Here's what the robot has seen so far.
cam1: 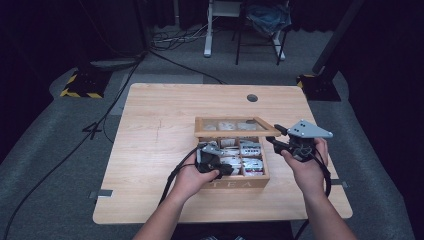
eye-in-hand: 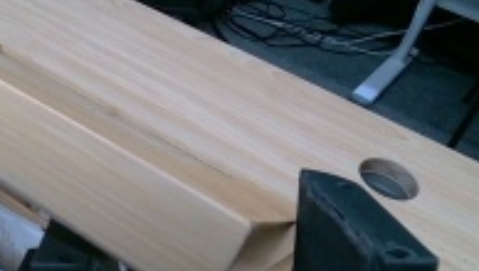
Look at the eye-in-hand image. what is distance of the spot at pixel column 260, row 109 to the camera ~0.5 m
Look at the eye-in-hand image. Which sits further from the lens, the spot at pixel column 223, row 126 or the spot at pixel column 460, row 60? the spot at pixel column 460, row 60
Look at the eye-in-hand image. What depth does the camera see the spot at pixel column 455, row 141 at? ~1.6 m
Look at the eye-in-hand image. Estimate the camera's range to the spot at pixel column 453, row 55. ~2.2 m
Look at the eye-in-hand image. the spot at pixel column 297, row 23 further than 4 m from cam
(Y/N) N
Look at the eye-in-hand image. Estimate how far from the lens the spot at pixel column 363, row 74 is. ~2.0 m
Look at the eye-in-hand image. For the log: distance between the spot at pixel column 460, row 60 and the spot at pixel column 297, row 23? ~0.6 m
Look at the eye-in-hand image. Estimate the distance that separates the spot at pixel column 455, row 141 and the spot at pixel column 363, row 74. ~0.5 m
